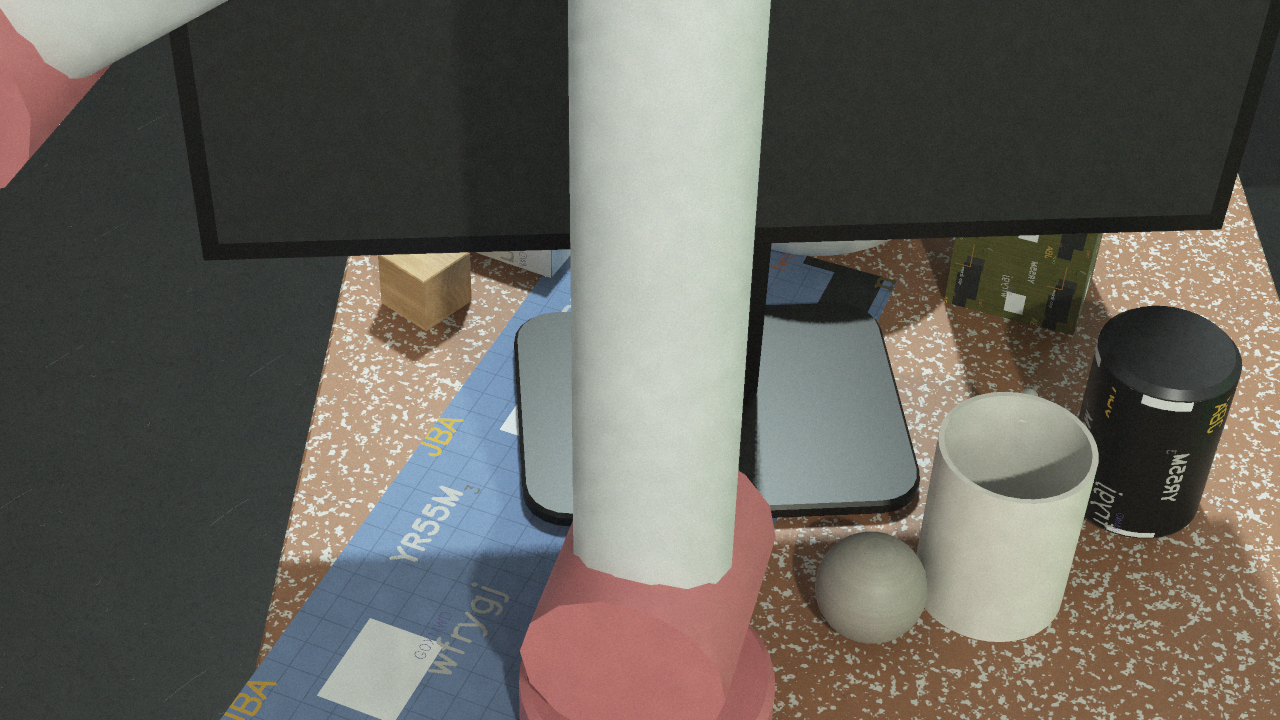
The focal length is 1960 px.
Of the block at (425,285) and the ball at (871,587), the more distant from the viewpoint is the block.
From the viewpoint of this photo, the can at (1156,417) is 100 cm away.
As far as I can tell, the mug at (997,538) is 96 cm from the camera.
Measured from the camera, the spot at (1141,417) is 101 cm away.
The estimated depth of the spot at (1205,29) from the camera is 97 cm.
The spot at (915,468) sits 109 cm from the camera.
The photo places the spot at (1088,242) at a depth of 114 cm.
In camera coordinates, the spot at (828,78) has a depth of 97 cm.
